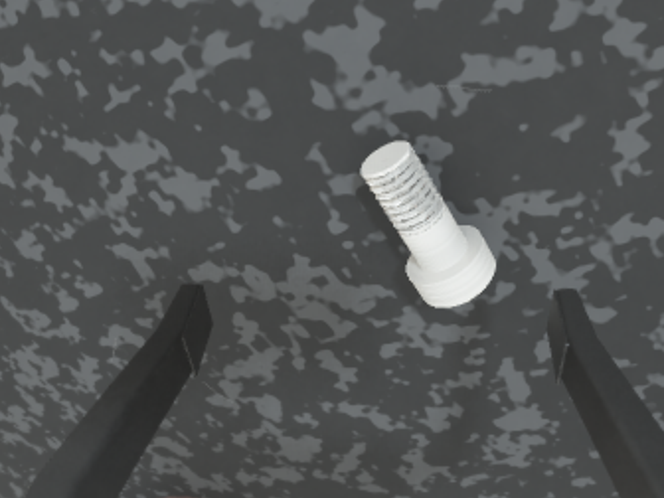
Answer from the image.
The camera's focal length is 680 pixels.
The camera is separated from the bolt seen at (427, 230) by 7.2 inches.
In this image, the depth of point (72, 257) is roughly 9.7 inches.
The distance between the camera and point (202, 477) comes out to 13.0 inches.
The distance from the bolt seen at (427, 230) to point (72, 257) is 5.5 inches.
